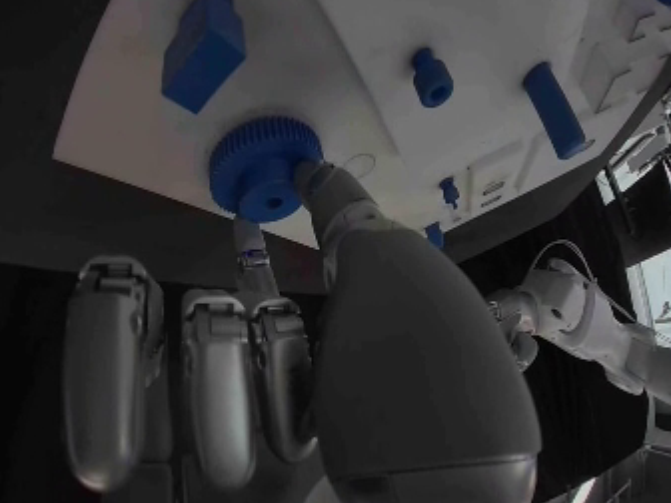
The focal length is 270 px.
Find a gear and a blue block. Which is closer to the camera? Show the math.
Gear: at (264, 166), depth ~ 11.3 cm
Blue block: at (204, 48), depth ~ 5.1 cm
Compare the depths: 5.1 < 11.3
Answer: blue block
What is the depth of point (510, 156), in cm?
18.2
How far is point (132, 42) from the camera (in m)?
0.06
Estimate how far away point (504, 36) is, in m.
0.08
